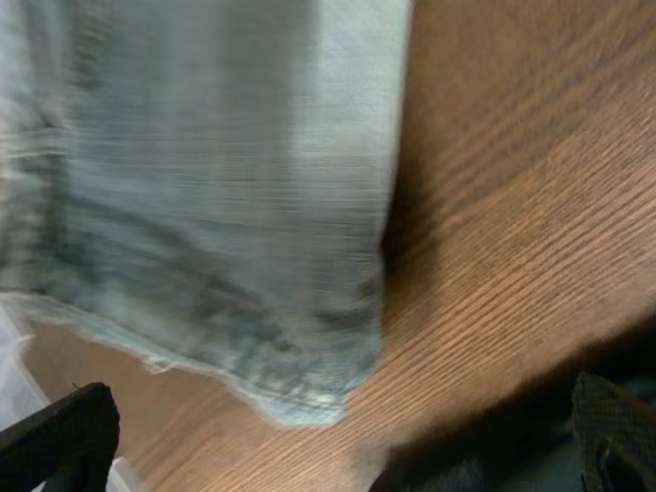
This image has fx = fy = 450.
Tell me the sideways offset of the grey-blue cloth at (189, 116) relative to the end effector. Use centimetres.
The off-center distance of the grey-blue cloth at (189, 116) from the gripper centerline is 5.3cm left.
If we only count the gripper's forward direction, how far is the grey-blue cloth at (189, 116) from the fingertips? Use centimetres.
Along the tool axis, the grey-blue cloth at (189, 116) sits beyond the tool tip by 10.3cm.
